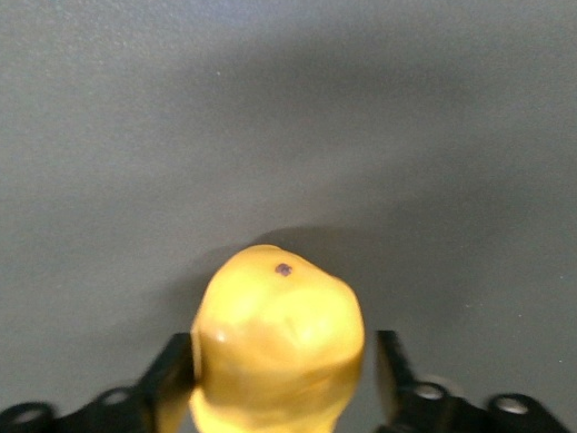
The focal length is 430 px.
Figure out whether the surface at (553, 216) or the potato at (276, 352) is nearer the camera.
The potato at (276, 352)
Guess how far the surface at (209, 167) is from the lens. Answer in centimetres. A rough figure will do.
Approx. 16 cm
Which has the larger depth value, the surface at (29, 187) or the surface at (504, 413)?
The surface at (29, 187)
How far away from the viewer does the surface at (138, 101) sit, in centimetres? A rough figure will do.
Approx. 15 cm
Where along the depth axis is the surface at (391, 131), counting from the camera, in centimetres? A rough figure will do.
Approx. 15 cm
